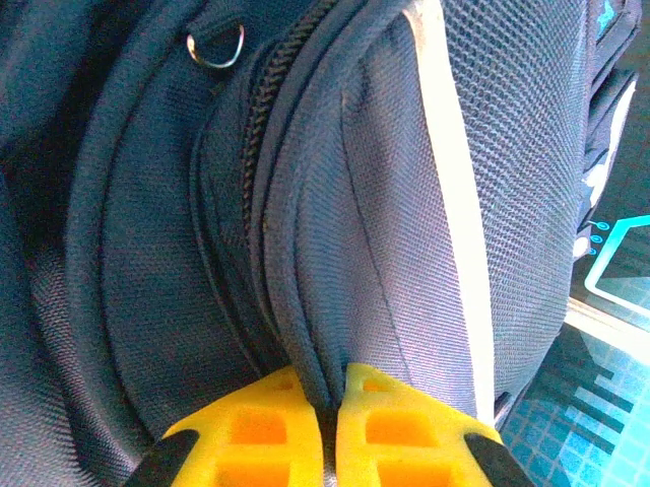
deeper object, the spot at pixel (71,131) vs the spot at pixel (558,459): The spot at pixel (558,459)
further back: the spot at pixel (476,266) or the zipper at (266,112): The spot at pixel (476,266)
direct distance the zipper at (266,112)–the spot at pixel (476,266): 0.069 metres
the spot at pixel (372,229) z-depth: 0.084 metres
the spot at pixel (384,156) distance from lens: 0.079 metres
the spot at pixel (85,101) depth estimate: 0.074 metres
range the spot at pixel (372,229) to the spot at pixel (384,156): 0.015 metres
